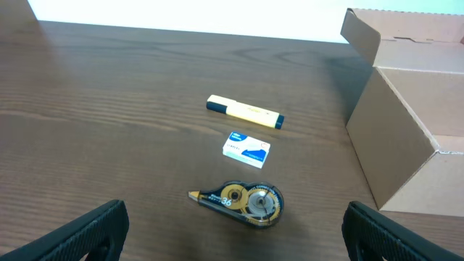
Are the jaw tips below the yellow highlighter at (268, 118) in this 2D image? Yes.
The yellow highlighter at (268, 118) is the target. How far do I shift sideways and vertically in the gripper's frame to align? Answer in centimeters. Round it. 5 cm to the right / 6 cm down.
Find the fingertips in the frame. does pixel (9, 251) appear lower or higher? Lower.
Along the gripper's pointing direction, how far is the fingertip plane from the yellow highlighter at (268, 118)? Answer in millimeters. 239 mm.
